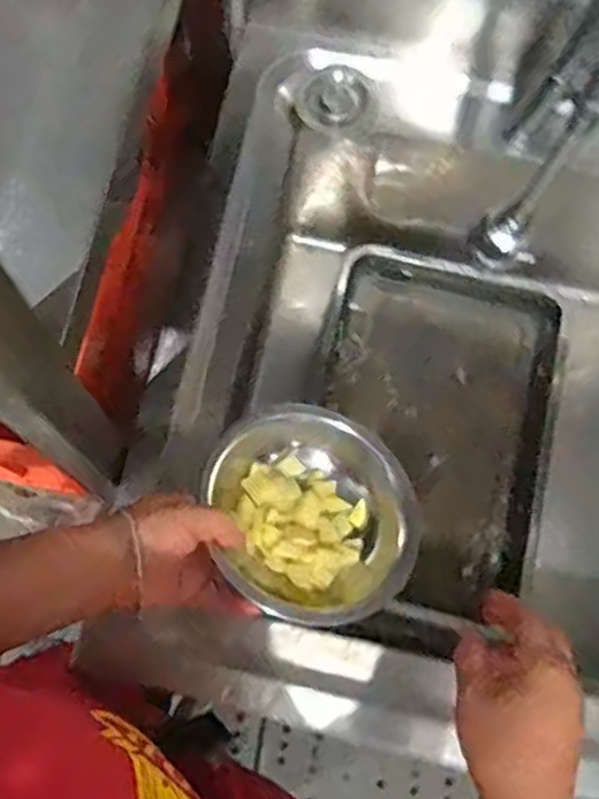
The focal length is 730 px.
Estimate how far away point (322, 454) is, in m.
0.54
